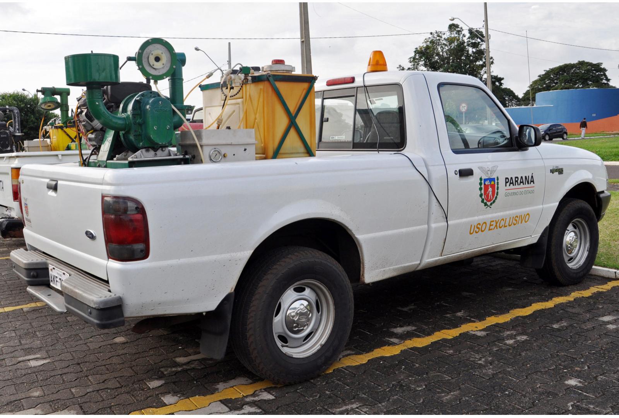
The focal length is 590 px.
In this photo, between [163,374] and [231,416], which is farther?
[163,374]

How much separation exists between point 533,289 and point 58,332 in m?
4.34

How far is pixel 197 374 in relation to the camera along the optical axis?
3.89 metres

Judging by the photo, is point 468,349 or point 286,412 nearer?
point 286,412

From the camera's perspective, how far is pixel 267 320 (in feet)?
11.4

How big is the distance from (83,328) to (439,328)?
115 inches

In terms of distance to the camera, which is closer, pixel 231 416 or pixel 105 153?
pixel 231 416

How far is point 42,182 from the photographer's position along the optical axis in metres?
3.89

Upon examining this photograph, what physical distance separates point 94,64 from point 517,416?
3205 mm

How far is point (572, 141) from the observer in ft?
108

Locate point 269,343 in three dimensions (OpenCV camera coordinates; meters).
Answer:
(-0.24, 0.80, 3.50)

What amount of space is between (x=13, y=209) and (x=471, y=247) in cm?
558

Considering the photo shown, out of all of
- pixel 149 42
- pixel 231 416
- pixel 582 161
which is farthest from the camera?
pixel 582 161

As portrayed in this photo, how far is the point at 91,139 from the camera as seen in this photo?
431 centimetres

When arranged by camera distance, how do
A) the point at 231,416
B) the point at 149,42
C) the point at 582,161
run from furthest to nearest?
1. the point at 582,161
2. the point at 149,42
3. the point at 231,416

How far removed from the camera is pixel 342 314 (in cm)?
384

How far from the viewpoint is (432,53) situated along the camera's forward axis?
4209cm

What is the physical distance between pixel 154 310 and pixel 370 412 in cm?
132

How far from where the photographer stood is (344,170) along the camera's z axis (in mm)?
3822

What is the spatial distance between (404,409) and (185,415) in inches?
48.6

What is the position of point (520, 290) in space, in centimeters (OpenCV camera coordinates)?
(206, 79, 573)

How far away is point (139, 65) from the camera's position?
3828 mm

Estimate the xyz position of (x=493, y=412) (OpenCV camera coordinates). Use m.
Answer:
(1.03, 1.13, 3.28)
